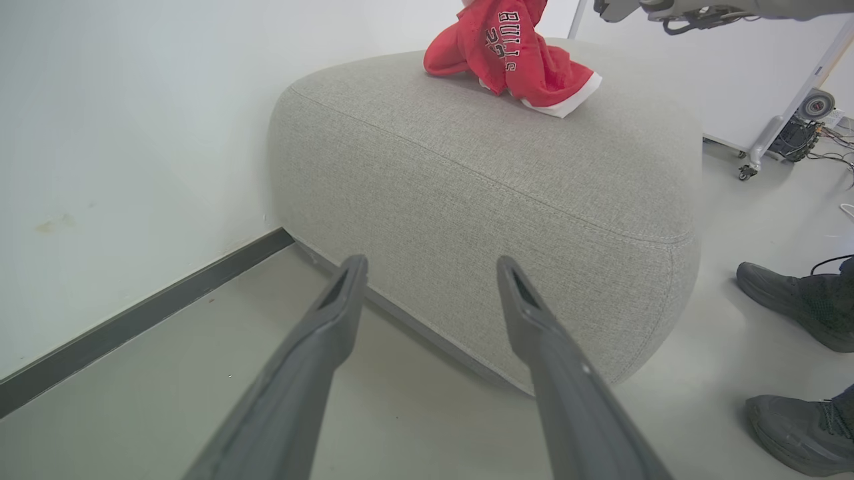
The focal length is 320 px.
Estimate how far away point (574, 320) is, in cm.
30.0
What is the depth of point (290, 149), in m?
0.410
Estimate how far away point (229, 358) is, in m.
0.457
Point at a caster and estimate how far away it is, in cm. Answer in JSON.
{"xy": [745, 172], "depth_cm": 120.7}
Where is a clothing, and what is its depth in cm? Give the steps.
Position in the image: (490, 45)
Opposite edges: (453, 24), (598, 74)
Span in pixels = sqrt((598 - 453)**2 + (74 - 24)**2) = 153 px
Real span ~ 18.3 cm
Depth = focal length * real span / span in pixels = 320 * 18.3 / 153 = 38.3 cm
